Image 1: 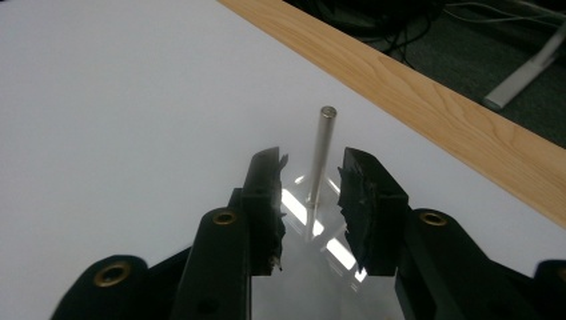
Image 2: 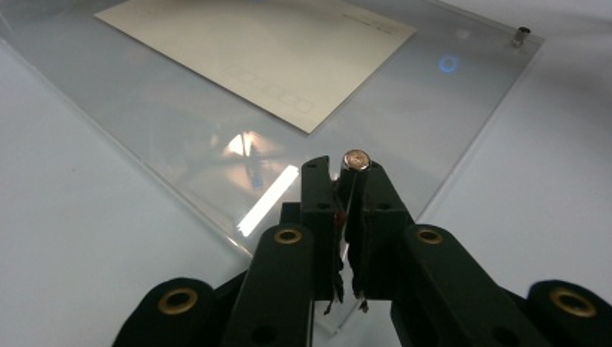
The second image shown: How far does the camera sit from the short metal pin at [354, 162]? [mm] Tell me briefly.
85 mm.

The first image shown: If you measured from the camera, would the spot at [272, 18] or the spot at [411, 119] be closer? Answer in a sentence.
The spot at [411, 119] is nearer.

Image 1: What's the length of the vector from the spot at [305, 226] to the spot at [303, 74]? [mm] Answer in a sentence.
I'd say 127 mm.

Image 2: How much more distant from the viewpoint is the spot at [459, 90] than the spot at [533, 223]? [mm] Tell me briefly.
About 57 mm.

